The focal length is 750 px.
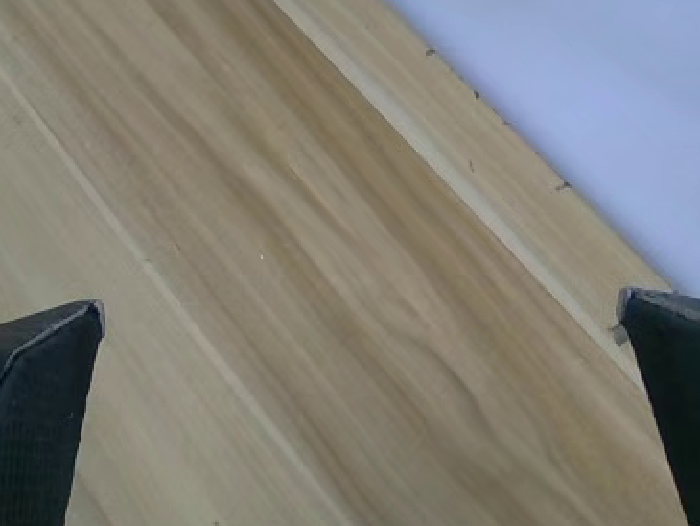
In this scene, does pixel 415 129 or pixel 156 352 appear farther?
pixel 415 129

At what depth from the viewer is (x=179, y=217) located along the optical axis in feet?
1.04

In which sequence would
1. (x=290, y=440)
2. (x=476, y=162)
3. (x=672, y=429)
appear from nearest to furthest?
(x=672, y=429), (x=290, y=440), (x=476, y=162)

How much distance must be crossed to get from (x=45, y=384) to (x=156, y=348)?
217 mm

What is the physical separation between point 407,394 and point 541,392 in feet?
0.19

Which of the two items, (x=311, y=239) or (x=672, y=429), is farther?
(x=311, y=239)

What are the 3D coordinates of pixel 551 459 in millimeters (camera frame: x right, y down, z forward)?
(80, 79, 308)

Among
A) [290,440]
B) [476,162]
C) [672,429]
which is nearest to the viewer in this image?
[672,429]

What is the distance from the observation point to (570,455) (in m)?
0.31

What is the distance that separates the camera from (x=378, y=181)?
34.7 cm

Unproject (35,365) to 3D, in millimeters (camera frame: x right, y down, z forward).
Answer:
(-34, 11, 78)

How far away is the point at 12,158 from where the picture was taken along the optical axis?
0.32 meters

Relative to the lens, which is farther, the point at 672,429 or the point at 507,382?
the point at 507,382

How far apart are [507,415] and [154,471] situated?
142mm

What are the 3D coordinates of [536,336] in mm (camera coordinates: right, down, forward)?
(80, 32, 330)

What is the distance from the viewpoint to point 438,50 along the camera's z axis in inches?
17.05

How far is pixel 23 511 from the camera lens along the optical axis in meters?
0.07

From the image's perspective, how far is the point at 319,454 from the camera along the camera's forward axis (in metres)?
0.29

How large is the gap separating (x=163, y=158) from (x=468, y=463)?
18.2 cm

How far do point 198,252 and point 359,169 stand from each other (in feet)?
0.28

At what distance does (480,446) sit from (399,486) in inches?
1.47

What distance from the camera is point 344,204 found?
1.109ft

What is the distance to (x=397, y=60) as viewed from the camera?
0.38m
